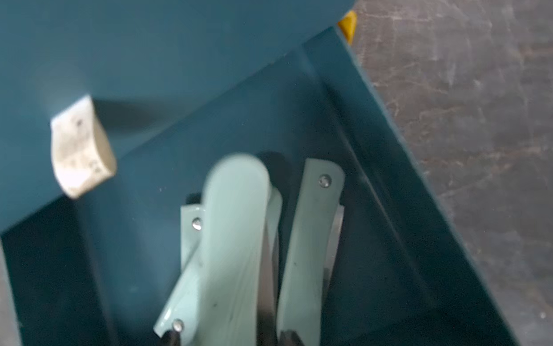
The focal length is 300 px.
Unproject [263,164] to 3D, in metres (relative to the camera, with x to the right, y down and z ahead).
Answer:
(-0.009, -0.005, 0.177)

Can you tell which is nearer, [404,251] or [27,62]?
[27,62]

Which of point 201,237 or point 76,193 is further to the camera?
point 201,237

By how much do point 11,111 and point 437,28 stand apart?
207 millimetres

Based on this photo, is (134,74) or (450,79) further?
(450,79)

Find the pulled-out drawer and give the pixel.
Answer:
(423, 335)

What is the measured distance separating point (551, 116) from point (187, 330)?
0.211 m

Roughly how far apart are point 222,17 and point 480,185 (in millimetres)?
155

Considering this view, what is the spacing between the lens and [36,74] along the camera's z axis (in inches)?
2.45

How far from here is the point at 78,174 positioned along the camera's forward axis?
68 millimetres

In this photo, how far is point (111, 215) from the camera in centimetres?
18.4

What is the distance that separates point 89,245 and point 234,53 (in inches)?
6.24

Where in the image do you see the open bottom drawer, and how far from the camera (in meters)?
(399, 238), 0.164 meters

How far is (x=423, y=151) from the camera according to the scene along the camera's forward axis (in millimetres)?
176

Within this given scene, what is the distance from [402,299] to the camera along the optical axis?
161 mm

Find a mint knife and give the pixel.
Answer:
[231, 255]

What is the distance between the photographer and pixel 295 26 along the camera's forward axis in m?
0.100

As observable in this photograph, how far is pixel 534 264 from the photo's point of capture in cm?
16.1

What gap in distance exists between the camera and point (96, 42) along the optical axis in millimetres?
64

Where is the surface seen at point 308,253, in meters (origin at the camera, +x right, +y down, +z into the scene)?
(0.015, 0.040, 0.162)
